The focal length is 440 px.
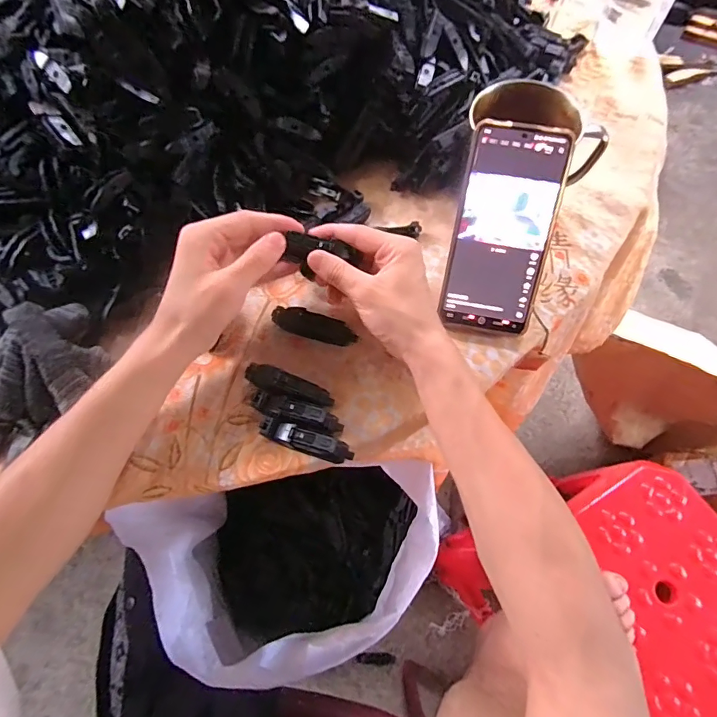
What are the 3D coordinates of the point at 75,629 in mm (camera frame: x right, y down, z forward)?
(-610, 585, 946)

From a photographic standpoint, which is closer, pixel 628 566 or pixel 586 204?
pixel 586 204

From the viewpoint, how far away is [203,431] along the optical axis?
36.1 cm

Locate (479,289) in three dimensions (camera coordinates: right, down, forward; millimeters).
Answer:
(105, -59, 378)

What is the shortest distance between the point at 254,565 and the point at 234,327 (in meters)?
0.341

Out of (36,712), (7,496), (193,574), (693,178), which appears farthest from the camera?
(693,178)

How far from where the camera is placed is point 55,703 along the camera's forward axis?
85.9 cm

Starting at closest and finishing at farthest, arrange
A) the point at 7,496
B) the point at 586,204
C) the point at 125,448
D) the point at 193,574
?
the point at 7,496, the point at 125,448, the point at 586,204, the point at 193,574

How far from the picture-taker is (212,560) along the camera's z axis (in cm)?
56.9

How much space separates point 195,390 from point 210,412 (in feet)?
0.078

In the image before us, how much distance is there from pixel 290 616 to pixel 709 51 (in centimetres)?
221.9

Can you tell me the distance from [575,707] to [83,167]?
1.709ft

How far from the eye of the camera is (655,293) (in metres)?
1.235

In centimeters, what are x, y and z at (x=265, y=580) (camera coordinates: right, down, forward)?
(-11.7, 28.1, 55.4)

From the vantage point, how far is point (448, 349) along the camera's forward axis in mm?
329

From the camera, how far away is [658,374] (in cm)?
73.8

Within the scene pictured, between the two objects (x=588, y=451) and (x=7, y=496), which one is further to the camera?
(x=588, y=451)

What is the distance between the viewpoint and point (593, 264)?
0.417m

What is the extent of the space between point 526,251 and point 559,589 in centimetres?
24.8

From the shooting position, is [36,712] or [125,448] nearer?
[125,448]

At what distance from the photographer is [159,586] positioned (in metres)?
0.425

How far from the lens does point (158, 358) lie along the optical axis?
30.7 centimetres

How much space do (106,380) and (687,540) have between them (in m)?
0.734
